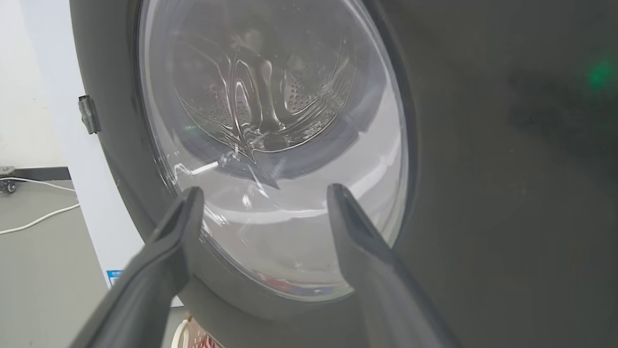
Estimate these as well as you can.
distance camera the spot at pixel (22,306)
I'd say 59.9cm.
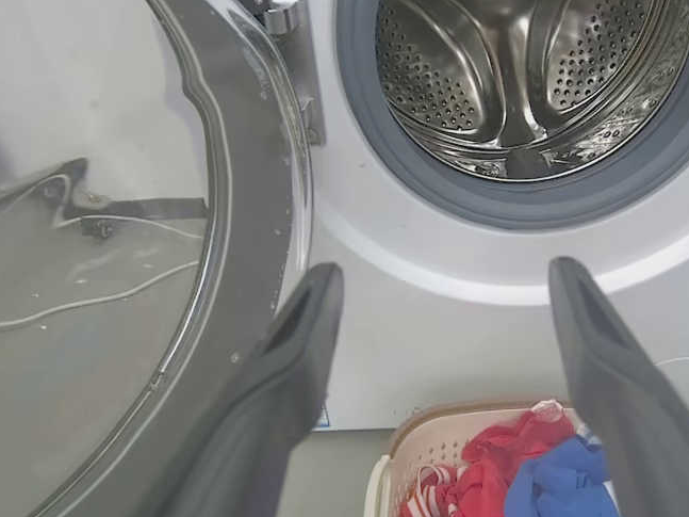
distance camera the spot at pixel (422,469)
I'd say 55.0cm.
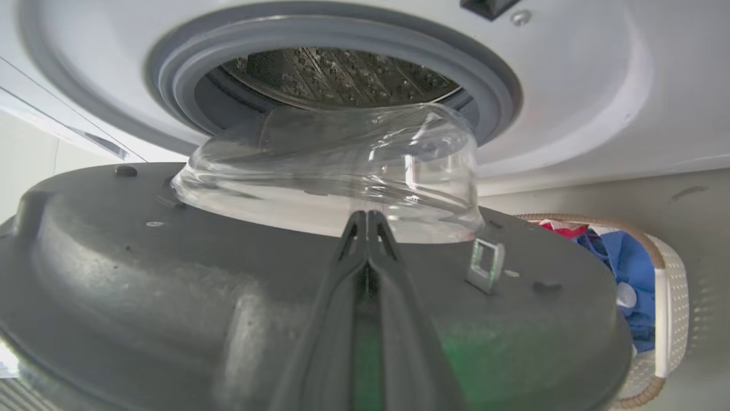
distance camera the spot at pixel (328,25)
I'd say 15.7cm.
